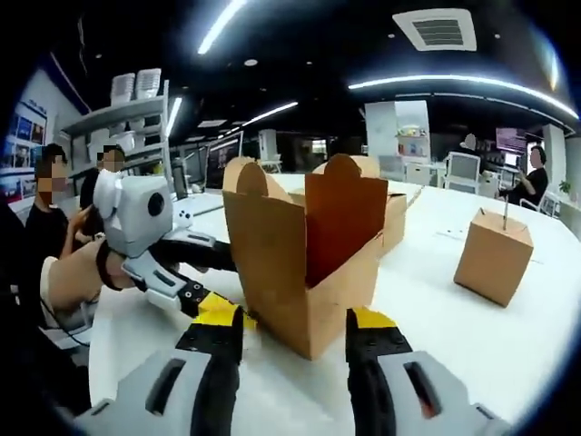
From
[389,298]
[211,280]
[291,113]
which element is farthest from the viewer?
[291,113]

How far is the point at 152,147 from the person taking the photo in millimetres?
1528

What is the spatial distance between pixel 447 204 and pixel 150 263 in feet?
2.34

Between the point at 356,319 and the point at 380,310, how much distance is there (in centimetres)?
11.0

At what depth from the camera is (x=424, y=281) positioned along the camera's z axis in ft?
0.64

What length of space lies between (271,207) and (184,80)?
387.2 cm

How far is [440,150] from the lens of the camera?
2820 millimetres

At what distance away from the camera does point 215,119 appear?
4.39 meters

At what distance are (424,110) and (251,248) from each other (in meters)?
4.17

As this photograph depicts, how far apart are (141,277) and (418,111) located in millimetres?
4246

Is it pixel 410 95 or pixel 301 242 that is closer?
pixel 301 242

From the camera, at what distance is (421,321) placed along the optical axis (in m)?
0.14

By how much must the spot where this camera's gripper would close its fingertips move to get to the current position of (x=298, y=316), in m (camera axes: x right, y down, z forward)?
(-0.009, 0.006, -0.018)

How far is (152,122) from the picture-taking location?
2.37 m

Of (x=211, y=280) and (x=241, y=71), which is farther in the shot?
(x=241, y=71)

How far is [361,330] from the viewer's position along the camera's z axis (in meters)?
0.07

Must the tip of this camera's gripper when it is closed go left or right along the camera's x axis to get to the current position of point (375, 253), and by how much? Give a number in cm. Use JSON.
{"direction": "right", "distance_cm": 5.5}

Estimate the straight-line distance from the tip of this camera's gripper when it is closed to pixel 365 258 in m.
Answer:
0.05

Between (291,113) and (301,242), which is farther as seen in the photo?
(291,113)

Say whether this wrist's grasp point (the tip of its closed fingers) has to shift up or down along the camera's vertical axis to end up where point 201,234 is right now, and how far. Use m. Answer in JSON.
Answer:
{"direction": "up", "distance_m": 0.037}

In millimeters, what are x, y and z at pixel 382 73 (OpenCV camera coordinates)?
(1606, -2659, 2458)

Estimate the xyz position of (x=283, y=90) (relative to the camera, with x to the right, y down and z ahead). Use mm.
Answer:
(-236, -2831, 3531)

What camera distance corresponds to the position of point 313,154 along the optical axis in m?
4.89

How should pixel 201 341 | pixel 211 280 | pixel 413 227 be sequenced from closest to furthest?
pixel 201 341
pixel 211 280
pixel 413 227

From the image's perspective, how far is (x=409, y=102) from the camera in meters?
2.79

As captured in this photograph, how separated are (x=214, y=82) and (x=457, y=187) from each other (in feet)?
13.95

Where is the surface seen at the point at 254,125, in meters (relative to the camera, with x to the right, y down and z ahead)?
(-1.161, -2.724, 5.053)
